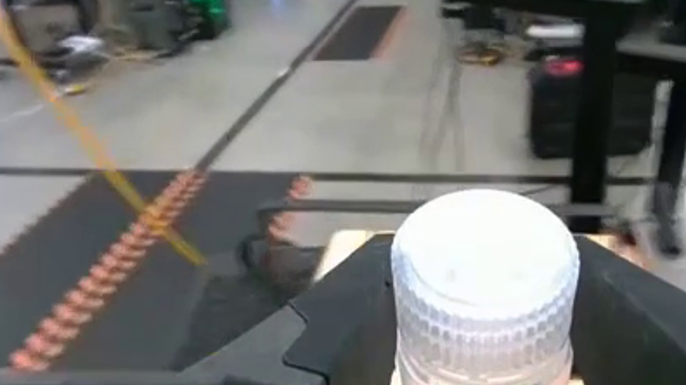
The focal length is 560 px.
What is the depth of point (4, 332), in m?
1.668
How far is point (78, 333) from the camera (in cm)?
164.7
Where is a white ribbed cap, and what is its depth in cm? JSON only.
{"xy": [484, 254], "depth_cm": 9.3}
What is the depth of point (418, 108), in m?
2.977
